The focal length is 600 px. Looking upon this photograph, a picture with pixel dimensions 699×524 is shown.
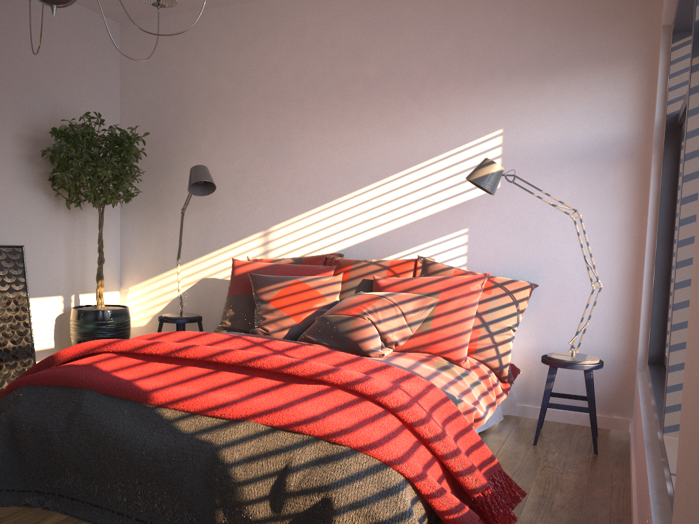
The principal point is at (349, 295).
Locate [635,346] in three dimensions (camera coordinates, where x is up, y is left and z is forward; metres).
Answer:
(-0.31, -1.74, 3.67)

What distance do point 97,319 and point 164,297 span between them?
729mm

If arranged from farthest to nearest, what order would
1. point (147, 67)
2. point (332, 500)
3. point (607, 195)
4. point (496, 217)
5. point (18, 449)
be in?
point (147, 67) → point (496, 217) → point (607, 195) → point (18, 449) → point (332, 500)

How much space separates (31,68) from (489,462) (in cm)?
424

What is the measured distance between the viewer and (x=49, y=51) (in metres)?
4.56

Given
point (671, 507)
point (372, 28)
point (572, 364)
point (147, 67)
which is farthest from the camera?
point (147, 67)

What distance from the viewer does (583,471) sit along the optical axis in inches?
119

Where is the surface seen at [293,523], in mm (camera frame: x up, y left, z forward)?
(-742, 181, 1962)

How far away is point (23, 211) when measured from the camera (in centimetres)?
445

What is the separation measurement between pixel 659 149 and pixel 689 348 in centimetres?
279

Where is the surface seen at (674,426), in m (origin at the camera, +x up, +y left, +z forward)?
(-0.45, -1.11, 2.06)

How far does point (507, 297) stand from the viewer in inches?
145

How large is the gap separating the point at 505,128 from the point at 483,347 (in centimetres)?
145

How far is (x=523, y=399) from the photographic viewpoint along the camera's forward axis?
13.0 feet

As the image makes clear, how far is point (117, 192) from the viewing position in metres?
4.58

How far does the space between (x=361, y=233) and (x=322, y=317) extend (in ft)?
3.70

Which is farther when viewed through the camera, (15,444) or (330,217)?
(330,217)

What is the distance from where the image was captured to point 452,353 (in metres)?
3.28

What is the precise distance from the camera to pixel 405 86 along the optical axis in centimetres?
416

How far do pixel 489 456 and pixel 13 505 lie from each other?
192 cm

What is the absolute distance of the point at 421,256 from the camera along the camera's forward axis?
4.19 m

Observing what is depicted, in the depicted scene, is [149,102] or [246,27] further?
[149,102]

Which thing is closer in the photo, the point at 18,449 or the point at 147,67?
the point at 18,449
